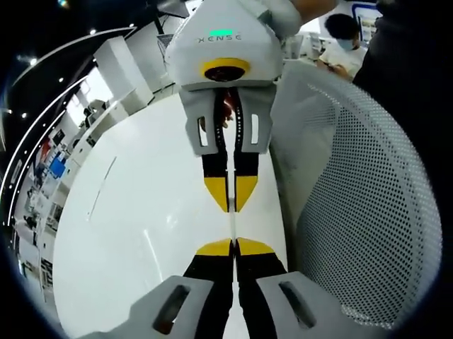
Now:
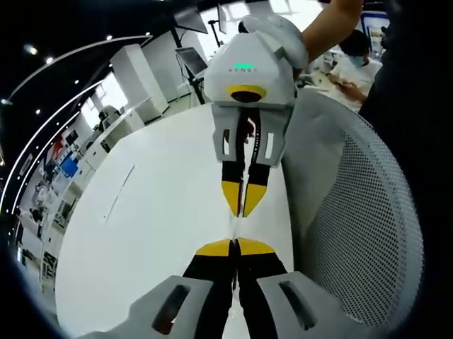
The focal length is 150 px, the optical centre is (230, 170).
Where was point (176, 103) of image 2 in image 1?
[161, 93]
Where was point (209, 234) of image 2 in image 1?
[189, 233]
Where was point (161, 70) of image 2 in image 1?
[146, 60]
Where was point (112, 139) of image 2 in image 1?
[97, 134]
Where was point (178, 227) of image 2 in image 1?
[156, 225]
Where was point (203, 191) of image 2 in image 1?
[181, 183]
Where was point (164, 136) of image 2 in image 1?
[144, 126]
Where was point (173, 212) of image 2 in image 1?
[151, 208]
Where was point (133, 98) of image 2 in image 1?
[118, 91]
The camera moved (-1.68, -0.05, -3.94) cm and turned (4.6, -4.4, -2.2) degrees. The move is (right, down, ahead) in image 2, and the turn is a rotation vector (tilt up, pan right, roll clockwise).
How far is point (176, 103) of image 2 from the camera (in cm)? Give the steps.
Match in image 1: (161, 93)
Lens distortion: too large to triangulate
Estimated depth ≈ 416.5 cm
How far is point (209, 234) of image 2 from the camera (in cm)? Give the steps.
Match in image 1: (189, 233)
Lens distortion: too large to triangulate
Estimated depth ≈ 26.4 cm
